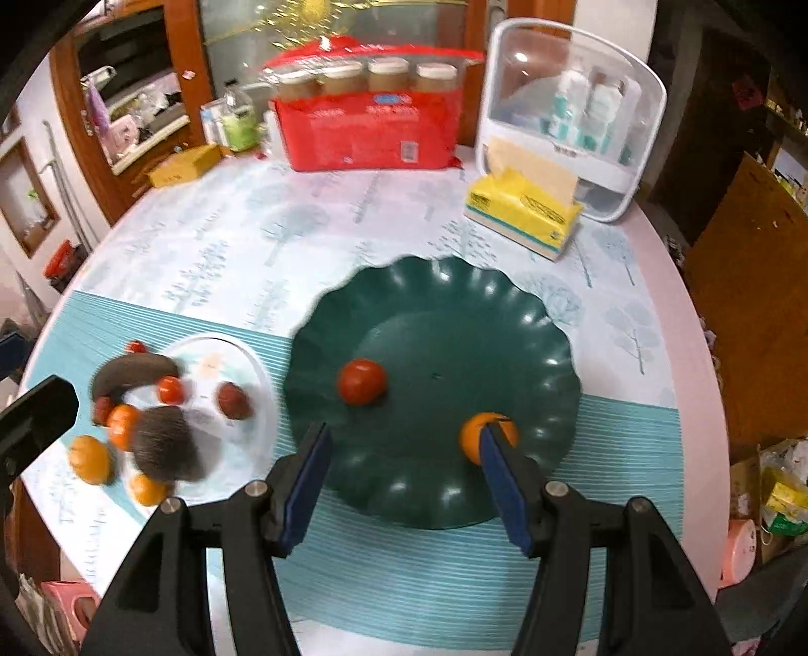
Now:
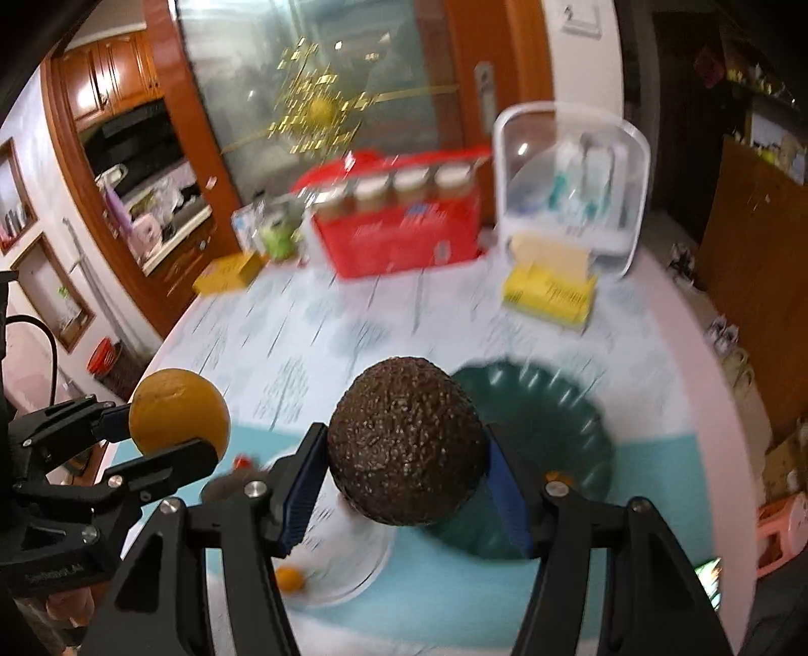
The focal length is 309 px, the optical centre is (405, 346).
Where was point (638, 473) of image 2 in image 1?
[604, 436]
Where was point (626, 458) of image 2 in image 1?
[591, 416]
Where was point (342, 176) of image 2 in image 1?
[314, 57]
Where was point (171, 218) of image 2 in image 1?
[150, 120]
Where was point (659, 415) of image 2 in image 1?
[636, 376]
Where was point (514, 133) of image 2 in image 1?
[515, 43]
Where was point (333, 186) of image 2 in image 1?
[301, 66]
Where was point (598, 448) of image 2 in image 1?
[560, 393]
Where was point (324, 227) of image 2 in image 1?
[283, 107]
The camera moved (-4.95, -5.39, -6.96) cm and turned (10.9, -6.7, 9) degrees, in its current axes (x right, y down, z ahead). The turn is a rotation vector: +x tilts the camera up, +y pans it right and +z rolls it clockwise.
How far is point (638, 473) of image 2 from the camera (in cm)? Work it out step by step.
In image 1: (604, 436)
Lens distortion: too large to triangulate
Depth by eye ≈ 25.3 cm
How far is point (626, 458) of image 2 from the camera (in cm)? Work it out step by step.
In image 1: (591, 416)
Lens distortion: too large to triangulate
Depth by eye ≈ 26.9 cm
